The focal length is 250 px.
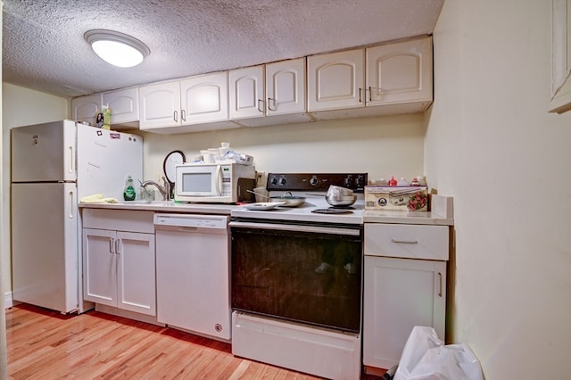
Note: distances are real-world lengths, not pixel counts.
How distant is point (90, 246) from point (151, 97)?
1397 mm

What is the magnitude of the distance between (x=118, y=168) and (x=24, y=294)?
4.47 ft

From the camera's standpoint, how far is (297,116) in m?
1.96

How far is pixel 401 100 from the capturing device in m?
1.61

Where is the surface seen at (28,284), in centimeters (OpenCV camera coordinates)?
(-228, 83, 224)

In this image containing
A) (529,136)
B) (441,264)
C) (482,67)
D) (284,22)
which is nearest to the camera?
(529,136)

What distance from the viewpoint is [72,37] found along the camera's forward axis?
160 centimetres

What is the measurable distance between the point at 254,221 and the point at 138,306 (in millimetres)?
1208

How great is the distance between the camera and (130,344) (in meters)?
1.70

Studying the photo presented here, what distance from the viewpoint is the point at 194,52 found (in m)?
1.80

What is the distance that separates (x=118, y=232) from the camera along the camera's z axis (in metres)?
1.99

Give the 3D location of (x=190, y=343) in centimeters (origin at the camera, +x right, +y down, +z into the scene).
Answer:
(-64, 104, 171)

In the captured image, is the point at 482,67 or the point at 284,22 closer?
the point at 482,67

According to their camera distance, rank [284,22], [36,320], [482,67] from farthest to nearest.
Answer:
1. [36,320]
2. [284,22]
3. [482,67]

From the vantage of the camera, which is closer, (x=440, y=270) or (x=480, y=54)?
(x=480, y=54)

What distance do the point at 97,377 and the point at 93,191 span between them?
147 cm

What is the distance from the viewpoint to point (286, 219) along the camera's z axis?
145 centimetres

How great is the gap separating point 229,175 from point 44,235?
170cm

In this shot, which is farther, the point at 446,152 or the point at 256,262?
the point at 256,262

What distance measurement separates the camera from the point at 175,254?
5.74 ft

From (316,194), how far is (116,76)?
199 centimetres

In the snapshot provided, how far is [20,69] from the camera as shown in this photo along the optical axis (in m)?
2.03

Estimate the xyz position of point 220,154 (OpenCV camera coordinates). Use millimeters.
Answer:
(-544, -296, 2127)
